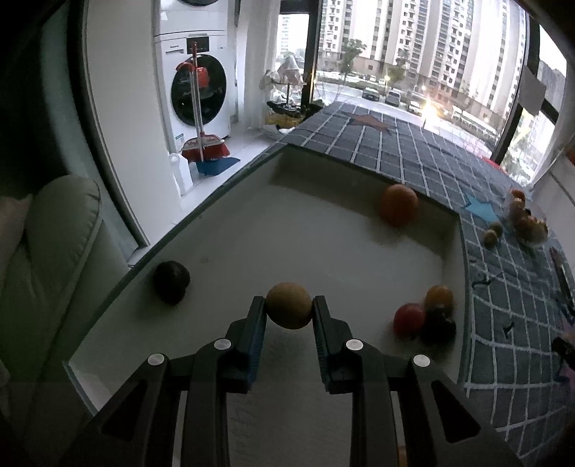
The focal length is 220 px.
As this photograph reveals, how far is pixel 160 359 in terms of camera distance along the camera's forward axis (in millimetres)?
62

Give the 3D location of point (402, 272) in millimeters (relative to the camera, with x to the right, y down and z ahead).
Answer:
(95, 22, 169)

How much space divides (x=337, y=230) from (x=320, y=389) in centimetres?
13.2

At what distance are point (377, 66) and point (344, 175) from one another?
7.293 ft

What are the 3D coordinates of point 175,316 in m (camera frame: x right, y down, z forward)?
(-0.076, 0.047, 0.130)

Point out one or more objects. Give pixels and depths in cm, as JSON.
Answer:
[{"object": "round yellow-brown fruit", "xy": [289, 309], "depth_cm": 10.6}, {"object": "dark fruit", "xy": [172, 282], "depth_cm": 12.7}, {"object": "yellow-orange fruit", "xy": [439, 297], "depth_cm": 13.6}, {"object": "white tray", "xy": [287, 233], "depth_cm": 18.8}, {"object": "orange", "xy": [399, 204], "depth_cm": 18.6}, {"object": "red fruit", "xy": [409, 318], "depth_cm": 12.2}]

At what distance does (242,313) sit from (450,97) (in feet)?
8.187

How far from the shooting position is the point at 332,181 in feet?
0.749

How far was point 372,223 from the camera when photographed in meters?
0.204

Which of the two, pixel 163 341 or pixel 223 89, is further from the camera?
pixel 223 89

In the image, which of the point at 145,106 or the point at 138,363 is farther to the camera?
the point at 145,106

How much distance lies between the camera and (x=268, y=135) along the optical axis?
160.5 centimetres

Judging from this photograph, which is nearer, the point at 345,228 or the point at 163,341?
the point at 163,341

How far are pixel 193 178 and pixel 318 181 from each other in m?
1.175

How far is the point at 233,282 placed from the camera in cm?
15.3

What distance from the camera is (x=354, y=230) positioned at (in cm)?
19.6

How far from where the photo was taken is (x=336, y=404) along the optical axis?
103 millimetres

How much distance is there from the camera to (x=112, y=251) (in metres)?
0.409
